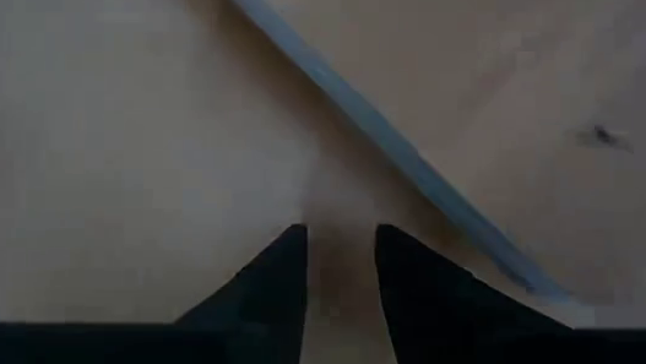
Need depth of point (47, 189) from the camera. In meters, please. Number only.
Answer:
0.114
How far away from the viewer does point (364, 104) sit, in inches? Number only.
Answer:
4.6
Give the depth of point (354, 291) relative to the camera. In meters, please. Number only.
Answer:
0.109
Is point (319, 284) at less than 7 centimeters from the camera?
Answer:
No
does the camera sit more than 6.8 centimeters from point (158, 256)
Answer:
Yes
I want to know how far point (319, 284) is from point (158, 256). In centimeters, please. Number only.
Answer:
4.6
